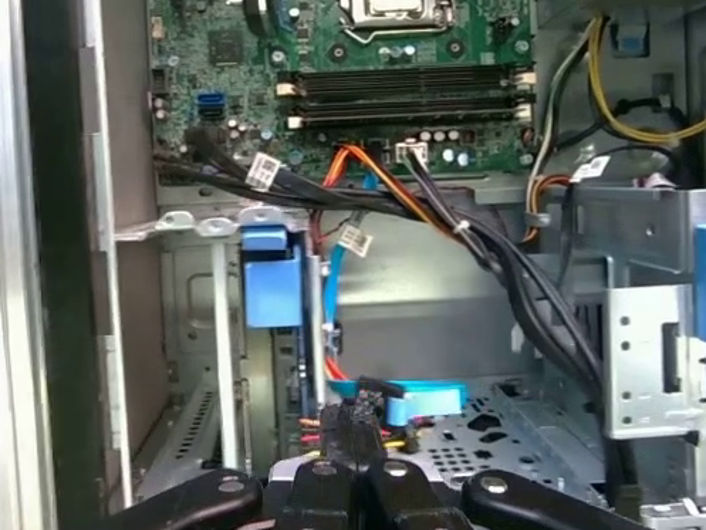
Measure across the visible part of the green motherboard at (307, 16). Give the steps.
Actual size ≈ 24.3 cm
Endpoints: (149, 18), (529, 14)
Apparent size = sqrt((529 - 149)^2 + (18 - 14)^2) = 380 px
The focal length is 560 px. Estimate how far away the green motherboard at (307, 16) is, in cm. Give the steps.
Distance = focal length * actual size / apparent size = 560 * 24.3 / 380 = 35.8 cm
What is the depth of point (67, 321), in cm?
20.5
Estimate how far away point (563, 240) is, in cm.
29.9
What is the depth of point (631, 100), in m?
0.373
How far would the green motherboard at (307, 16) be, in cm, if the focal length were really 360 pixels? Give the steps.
Distance = focal length * actual size / apparent size = 360 * 24.3 / 380 = 23.0 cm
